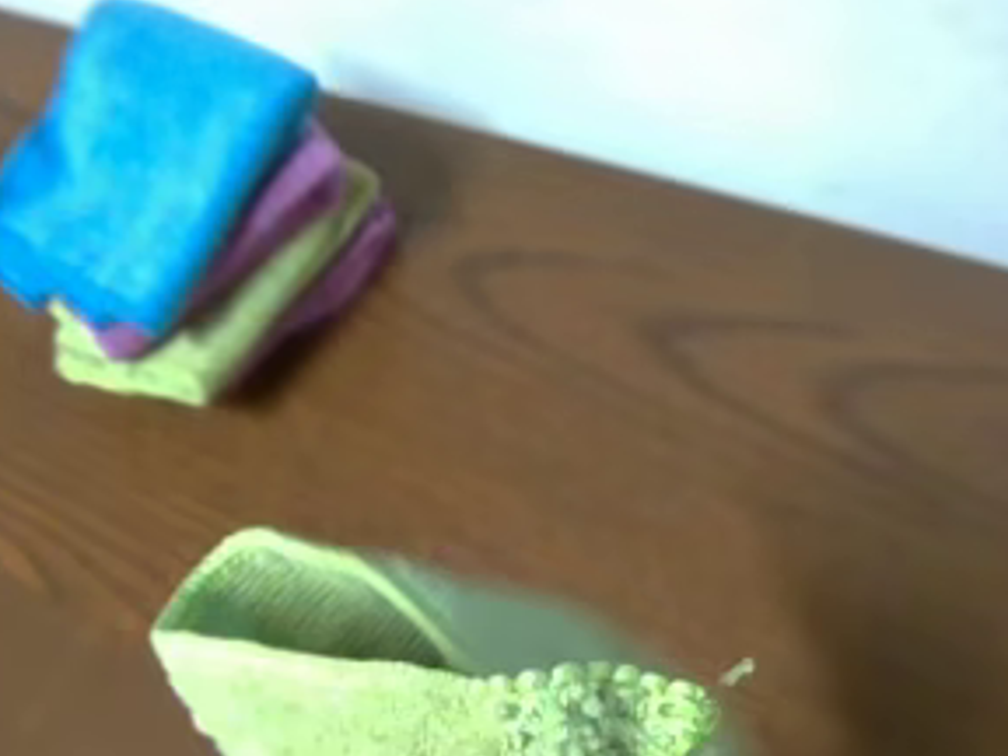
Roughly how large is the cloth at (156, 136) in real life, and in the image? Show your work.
True size ≈ 14.6 cm
Edge pixels: (61, 298), (218, 33)
Size in pixels = √((218 - 61)² + (298 - 33)²) = 308 px
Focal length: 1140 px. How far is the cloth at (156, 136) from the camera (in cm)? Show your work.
Distance = focal length × true size / size in pixels = 1140 × 14.6 / 308 = 54.0 cm
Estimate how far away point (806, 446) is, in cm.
52.6
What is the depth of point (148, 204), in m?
0.527
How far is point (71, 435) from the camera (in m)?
0.581
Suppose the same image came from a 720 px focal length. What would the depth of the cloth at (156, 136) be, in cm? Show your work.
Distance = focal length × true size / size in pixels = 720 × 14.6 / 308 = 34.1 cm
